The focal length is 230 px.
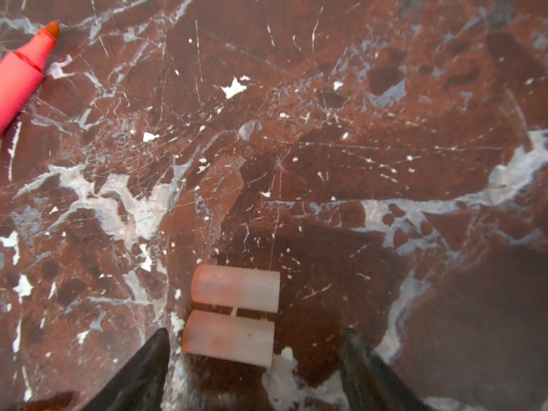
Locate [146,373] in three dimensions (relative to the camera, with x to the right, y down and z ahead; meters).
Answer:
(-0.039, 0.048, 0.066)

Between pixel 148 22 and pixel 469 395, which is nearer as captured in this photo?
pixel 469 395

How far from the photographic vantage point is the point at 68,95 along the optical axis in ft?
0.392

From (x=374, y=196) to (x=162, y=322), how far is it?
0.363ft

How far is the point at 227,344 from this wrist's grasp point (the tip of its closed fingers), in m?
0.010

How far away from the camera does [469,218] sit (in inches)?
4.26

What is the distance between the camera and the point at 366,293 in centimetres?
10.3

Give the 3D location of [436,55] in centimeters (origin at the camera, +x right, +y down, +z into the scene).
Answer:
(7.7, -6.7, 12.0)

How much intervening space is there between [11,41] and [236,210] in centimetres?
17.2

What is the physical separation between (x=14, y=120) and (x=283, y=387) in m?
0.193

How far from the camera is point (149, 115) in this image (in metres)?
0.117

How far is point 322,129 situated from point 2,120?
0.170 metres

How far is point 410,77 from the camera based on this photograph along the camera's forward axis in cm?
11.8

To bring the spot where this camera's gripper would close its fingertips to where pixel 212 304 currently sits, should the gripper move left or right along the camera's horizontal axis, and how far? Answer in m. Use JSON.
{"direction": "left", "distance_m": 0.017}

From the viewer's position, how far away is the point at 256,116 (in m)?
0.116

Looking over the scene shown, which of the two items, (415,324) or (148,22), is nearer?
(415,324)

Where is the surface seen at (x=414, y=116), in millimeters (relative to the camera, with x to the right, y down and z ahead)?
(65, -39, 115)

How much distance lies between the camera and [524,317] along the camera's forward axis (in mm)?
102

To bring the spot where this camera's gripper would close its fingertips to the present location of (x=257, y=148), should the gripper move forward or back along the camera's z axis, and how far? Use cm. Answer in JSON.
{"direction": "forward", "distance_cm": 2.0}

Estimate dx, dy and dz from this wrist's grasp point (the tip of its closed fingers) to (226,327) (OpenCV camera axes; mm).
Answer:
(-10, -3, 2)

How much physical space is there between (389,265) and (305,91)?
0.282ft

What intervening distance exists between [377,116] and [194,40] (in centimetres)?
10.3

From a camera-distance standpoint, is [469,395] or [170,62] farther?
[170,62]

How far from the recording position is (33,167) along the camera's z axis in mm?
113

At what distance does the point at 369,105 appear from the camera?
11.6 centimetres
